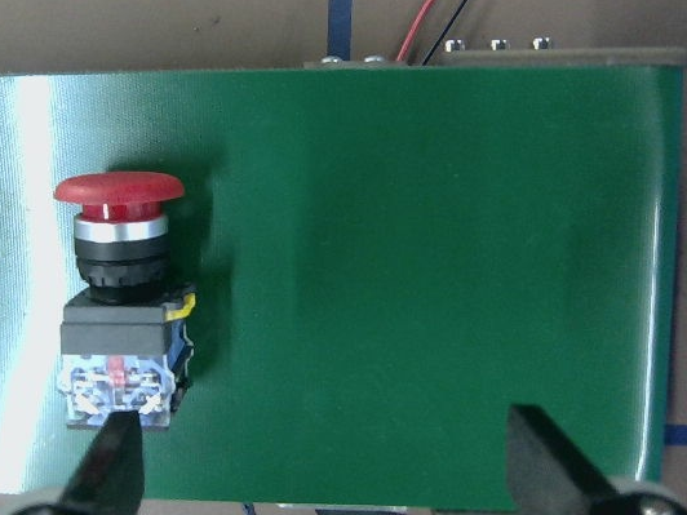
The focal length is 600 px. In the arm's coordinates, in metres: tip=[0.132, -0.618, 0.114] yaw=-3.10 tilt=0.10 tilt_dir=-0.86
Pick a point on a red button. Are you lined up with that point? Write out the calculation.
Red button: at (116, 195)
Going straight down, the gripper lands at: (321, 370)
Error right in the image ≈ -0.060 m
Error up in the image ≈ 0.063 m
Image right, in the arm's axes = (cos(yaw), sin(yaw)) = (cos(-3.10), sin(-3.10)) = (-0.999, -0.042)
Image up, in the arm's axes = (-sin(yaw), cos(yaw)) = (0.042, -0.999)
Move = error right × image right + error up × image up = -0.060 × (-0.999, -0.042) + 0.063 × (0.042, -0.999) = (0.063, -0.060) m
Target = tip + move = (0.132, -0.618) + (0.063, -0.060) = (0.195, -0.678) m
Distance to move = √(0.063² + (-0.060)²) = 0.087 m
Lined up (within 0.02 m)? 0.087 ≥ 0.02, so no
